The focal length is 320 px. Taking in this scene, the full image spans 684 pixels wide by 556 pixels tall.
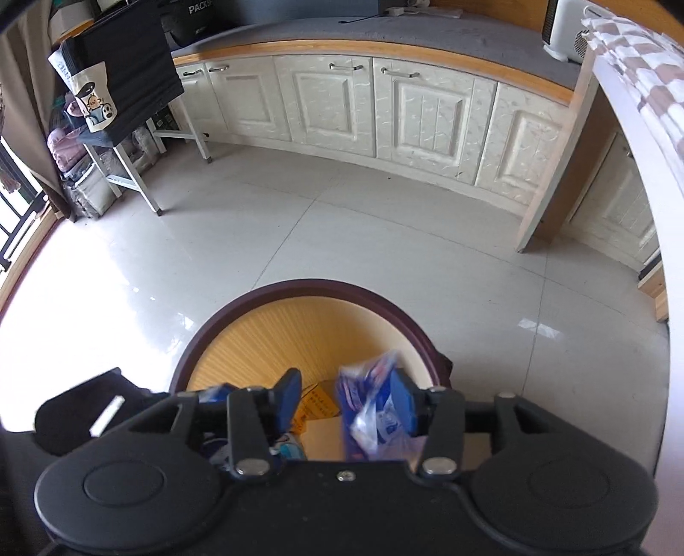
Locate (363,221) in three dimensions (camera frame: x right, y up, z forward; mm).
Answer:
(44, 235, 975)

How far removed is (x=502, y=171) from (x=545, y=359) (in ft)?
1.844

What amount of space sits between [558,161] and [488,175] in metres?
0.307

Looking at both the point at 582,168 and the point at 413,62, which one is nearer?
the point at 582,168

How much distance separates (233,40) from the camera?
0.784 meters

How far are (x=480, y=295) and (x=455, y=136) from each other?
47.0 cm

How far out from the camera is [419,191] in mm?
1021

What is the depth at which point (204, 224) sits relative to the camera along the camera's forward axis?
41.05 inches

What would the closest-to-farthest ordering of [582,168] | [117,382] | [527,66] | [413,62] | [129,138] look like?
[117,382] → [527,66] → [582,168] → [413,62] → [129,138]

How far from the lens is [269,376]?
39.7 centimetres

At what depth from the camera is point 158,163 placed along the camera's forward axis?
1.310m

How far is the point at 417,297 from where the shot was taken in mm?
837

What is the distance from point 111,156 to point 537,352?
1.810 m

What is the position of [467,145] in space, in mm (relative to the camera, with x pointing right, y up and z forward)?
(349, 451, 822)

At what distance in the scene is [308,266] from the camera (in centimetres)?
91.3

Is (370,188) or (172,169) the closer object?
(370,188)

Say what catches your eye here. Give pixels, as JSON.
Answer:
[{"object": "blue wrapper", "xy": [372, 411]}]

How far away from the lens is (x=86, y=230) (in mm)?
1155
